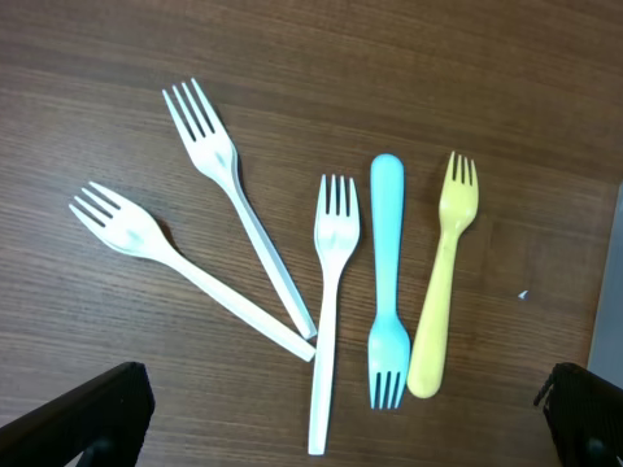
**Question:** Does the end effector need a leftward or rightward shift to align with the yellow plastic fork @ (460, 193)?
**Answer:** right

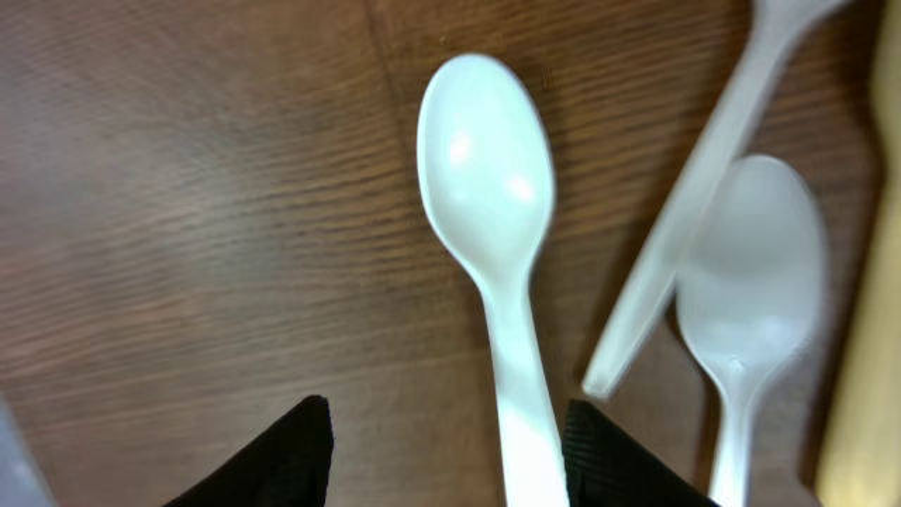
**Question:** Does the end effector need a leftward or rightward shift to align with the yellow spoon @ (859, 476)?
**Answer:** right

